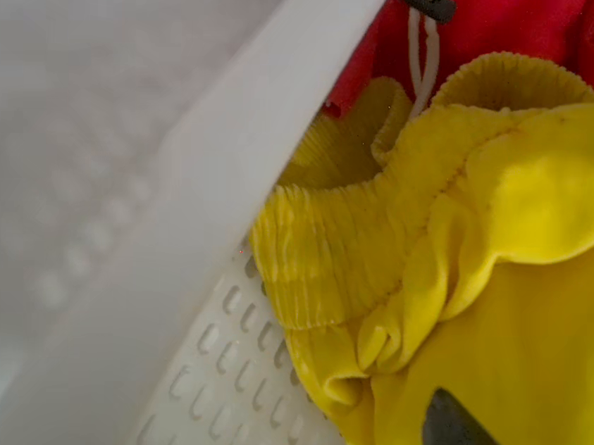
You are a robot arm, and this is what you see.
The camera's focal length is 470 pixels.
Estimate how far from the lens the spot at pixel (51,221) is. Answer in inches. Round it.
~6 in.
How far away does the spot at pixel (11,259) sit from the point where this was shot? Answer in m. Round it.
~0.14 m.
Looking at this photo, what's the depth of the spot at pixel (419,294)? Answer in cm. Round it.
~14 cm.
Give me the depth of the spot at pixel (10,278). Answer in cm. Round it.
~14 cm.
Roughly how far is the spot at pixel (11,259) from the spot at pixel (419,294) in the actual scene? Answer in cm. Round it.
~12 cm.
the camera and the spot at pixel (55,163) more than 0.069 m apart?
Yes.
